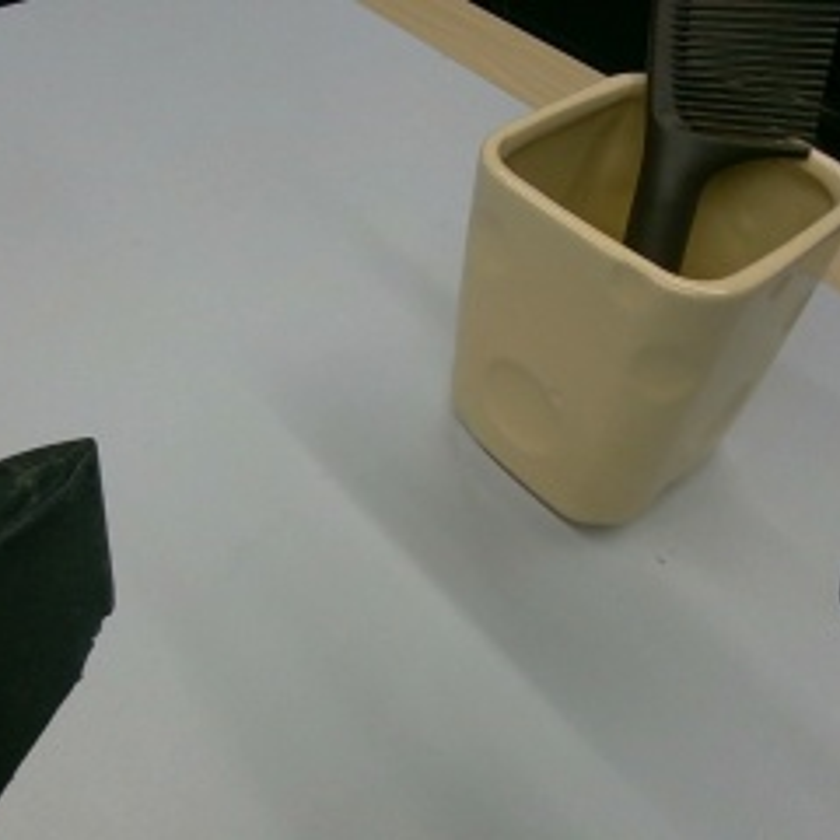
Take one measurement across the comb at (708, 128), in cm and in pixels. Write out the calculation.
Real span ≈ 4.2 cm
Opposite edges: (649, 121), (809, 141)
Span in pixels = √((809 - 649)² + (141 - 121)²) = 161 px
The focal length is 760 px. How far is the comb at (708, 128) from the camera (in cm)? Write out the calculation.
Depth = focal length × real span / span in pixels = 760 × 4.2 / 161 = 19.8 cm
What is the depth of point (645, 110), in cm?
23.2
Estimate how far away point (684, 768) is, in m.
0.209
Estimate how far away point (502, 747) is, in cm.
21.1
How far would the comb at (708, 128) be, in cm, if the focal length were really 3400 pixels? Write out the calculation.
Depth = focal length × real span / span in pixels = 3400 × 4.2 / 161 = 88.7 cm
